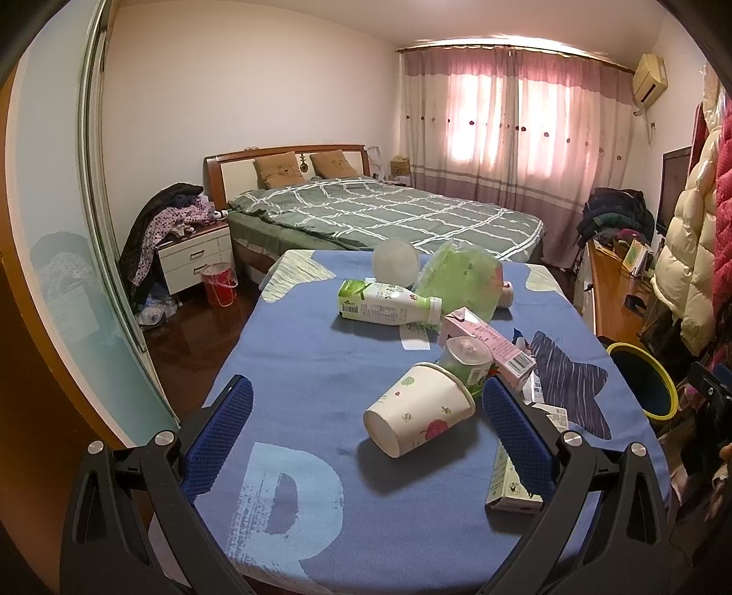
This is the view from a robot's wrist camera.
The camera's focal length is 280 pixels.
**Compare the depth of the bed at pixel x=380, y=213 and the pink carton at pixel x=492, y=346. Which is farther?**
The bed

**Give the depth of the green bag at pixel x=462, y=279 relative to the camera. I need it in meters.**
0.42 m

**is the tipped paper cup at pixel x=419, y=414 further away than 0.14 m from cam**
Yep

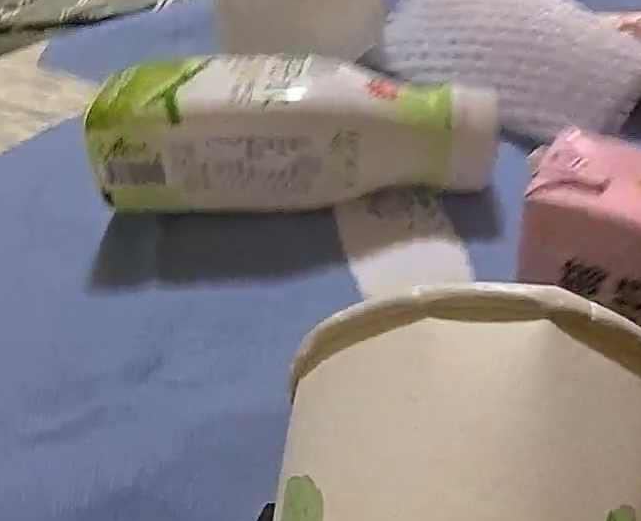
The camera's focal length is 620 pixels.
**Compare the depth of pixel x=570, y=101 and the soft blue cloth table at pixel x=43, y=409. Which is farther?**
Pixel x=570, y=101

**Give the depth of the green label at pixel x=284, y=135 relative to the camera. I need it in meters.**
0.21 m

**is pixel x=526, y=35 further away than 0.1 m from cam**
Yep

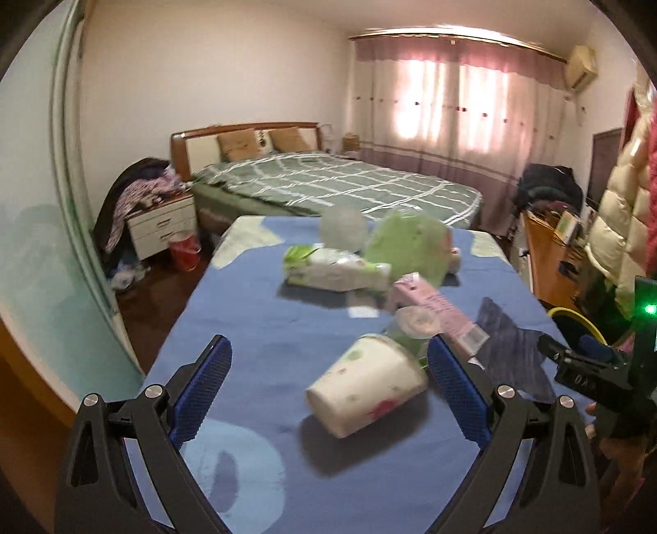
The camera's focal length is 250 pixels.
**Compare the depth of the pink carton at pixel x=439, y=312 and the white nightstand at pixel x=160, y=222. Which is farther?**
The white nightstand

**Give the depth of the white paper cup at pixel x=366, y=390 relative to the camera. I need it in meters.**
0.18 m

**is the blue cloth at pixel x=255, y=329 further away than 0.7 m from cam**
Nope

